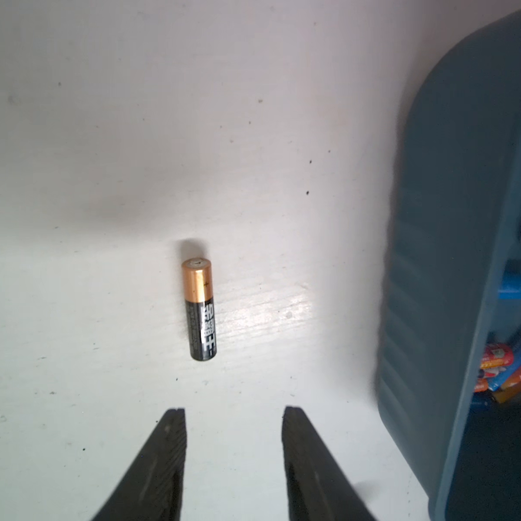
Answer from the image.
Which gripper-frame move puts the fingers right at the black-and-copper battery at (x=200, y=311) in inches? Reply in plain English.
It's 0.7 inches to the left, 0.2 inches up and 1.9 inches forward.

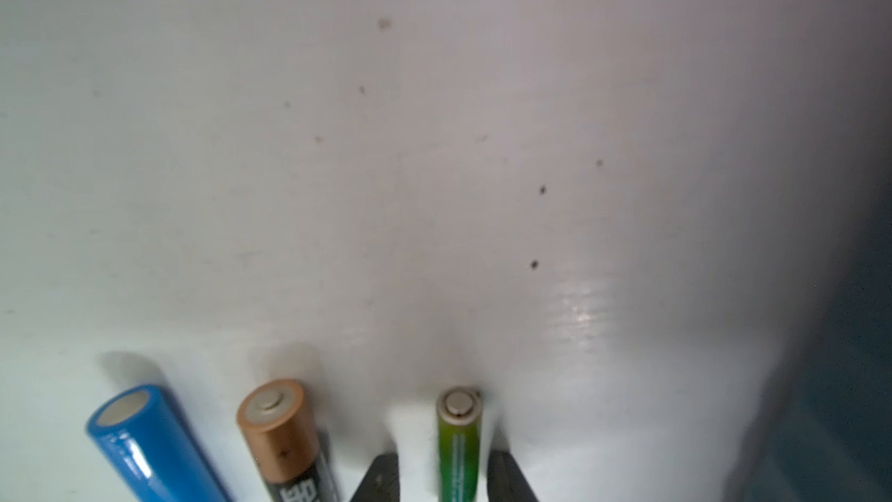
Which gripper-frame move puts the fingers right at the copper-black battery at (x=289, y=462) in inches? Reply in plain English.
It's 1.4 inches to the left, 0.7 inches up and 0.4 inches back.

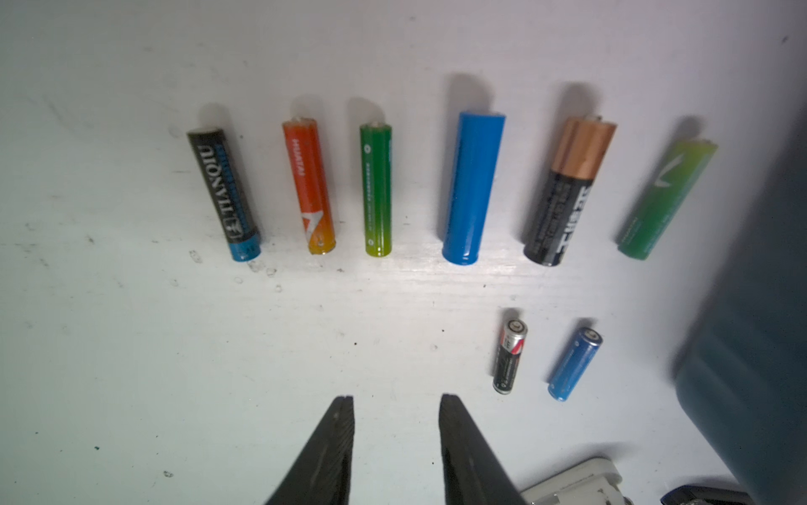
Which gripper-frame move puts the fingers right at the big blue battery at (x=473, y=188) in inches? Reply in plain English.
It's 0.9 inches to the right, 2.5 inches up and 1.1 inches forward.

